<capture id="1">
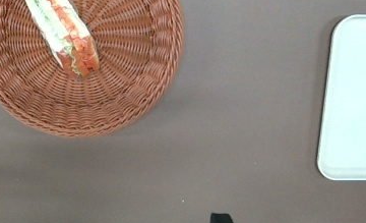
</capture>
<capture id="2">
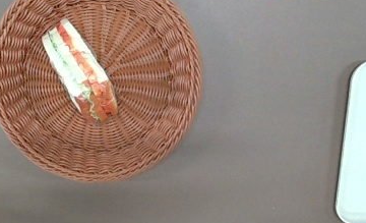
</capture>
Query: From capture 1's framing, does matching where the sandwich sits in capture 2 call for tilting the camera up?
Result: yes
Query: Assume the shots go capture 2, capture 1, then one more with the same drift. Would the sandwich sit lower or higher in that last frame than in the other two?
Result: higher
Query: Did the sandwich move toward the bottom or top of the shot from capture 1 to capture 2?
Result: bottom
